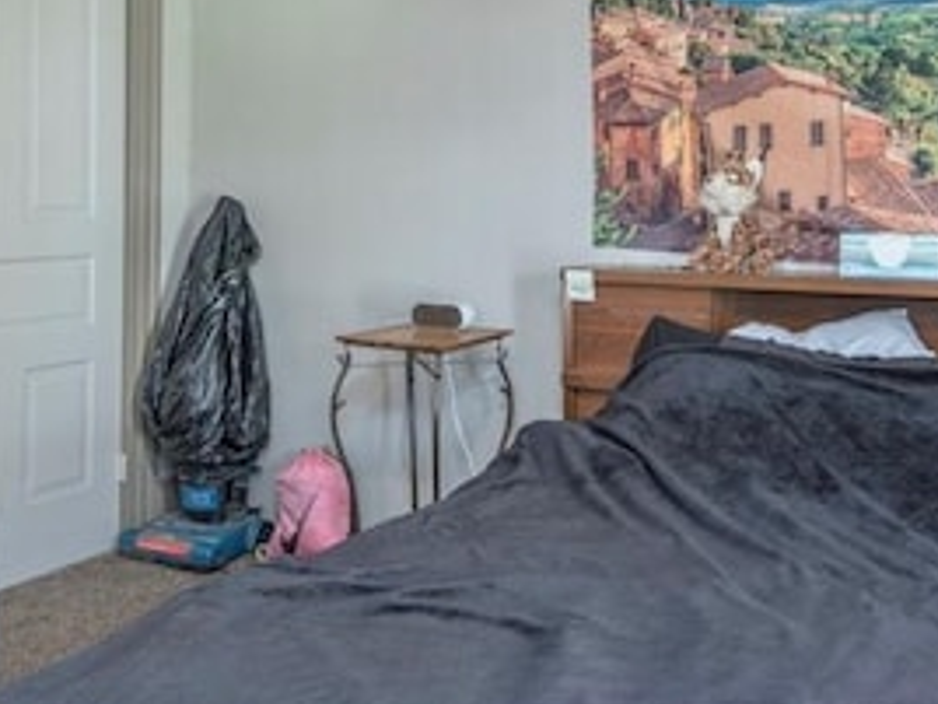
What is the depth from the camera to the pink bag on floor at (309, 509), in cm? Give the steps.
Edges: (309, 448), (309, 555)
Actual span across the view ≈ 33.6 cm
Apparent span = 555 - 448 = 107 px
Focal length ≈ 1150 px
Depth = focal length · actual span / apparent span = 1150 · 33.6 / 107 = 361.1 cm
